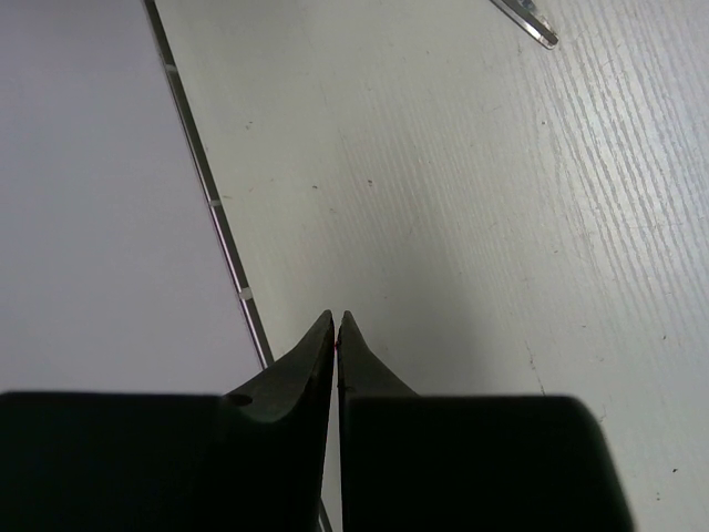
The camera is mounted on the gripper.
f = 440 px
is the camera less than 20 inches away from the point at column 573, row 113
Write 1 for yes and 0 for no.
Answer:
1
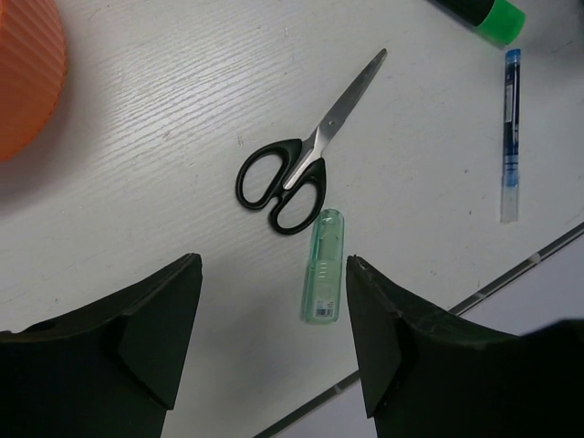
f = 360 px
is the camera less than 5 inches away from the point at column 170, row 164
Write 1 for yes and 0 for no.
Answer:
0
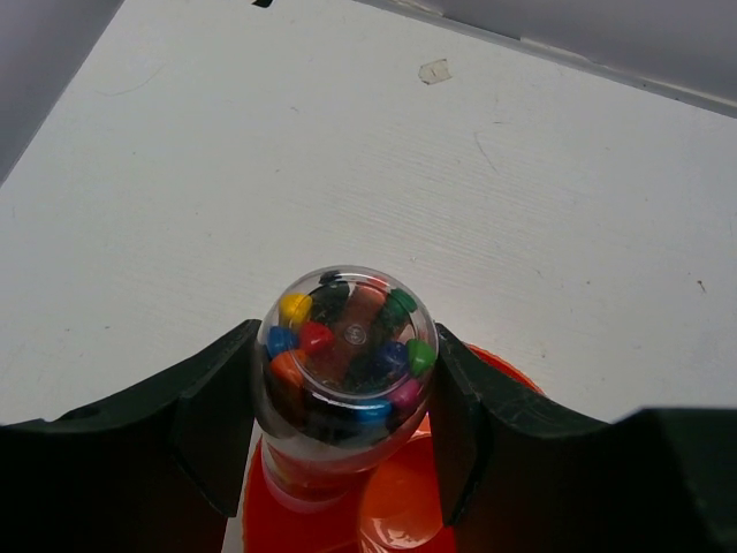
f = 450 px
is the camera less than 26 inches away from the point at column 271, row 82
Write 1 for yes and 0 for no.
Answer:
1
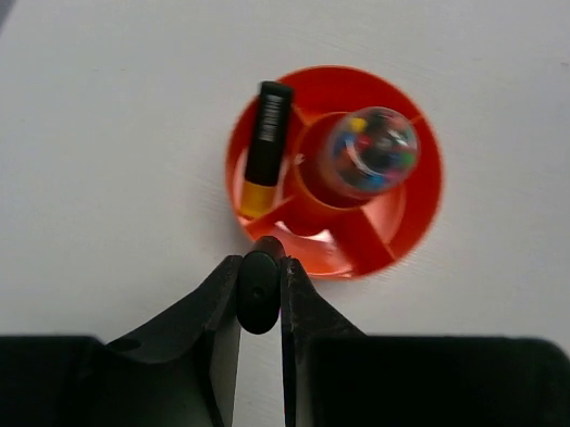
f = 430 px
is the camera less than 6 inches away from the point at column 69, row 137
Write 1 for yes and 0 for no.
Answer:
0
